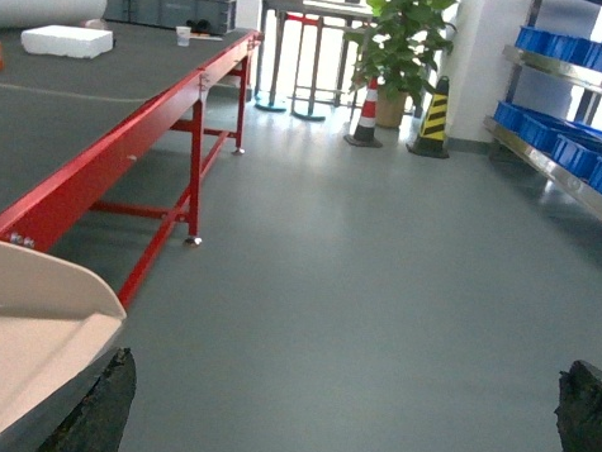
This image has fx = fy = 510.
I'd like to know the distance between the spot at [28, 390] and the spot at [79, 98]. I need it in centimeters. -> 132.9 cm.
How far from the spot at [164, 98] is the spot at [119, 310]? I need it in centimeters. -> 135.1 cm.
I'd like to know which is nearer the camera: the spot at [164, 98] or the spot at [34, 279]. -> The spot at [34, 279].
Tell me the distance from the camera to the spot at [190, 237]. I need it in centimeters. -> 240.0 cm.
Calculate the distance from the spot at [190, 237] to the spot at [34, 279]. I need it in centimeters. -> 211.6 cm.
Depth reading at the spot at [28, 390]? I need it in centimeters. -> 26.4 cm.
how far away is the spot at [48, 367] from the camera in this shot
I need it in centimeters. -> 27.7 cm.
